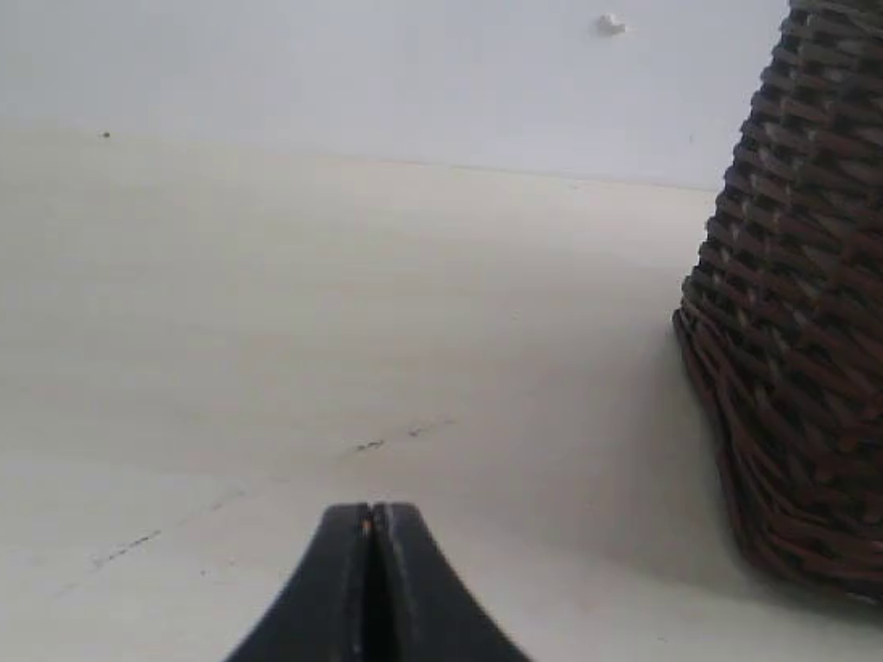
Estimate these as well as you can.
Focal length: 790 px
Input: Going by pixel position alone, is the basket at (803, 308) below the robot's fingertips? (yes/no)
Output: no
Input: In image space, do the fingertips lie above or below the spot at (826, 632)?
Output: above
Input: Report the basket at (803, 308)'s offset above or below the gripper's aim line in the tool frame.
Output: down 3.0 cm
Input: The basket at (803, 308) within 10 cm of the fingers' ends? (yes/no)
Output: no
